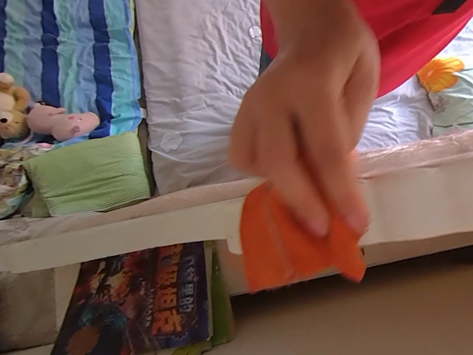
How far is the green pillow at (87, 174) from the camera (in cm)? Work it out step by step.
Endpoints: (24, 210), (149, 185)
Physical span ≈ 45.4 cm
Span in pixels = √((149 - 24)² + (210 - 185)²) = 127 px
Focal length ≈ 290 px
Distance = focal length × physical span / span in pixels = 290 × 45.4 / 127 = 103.7 cm
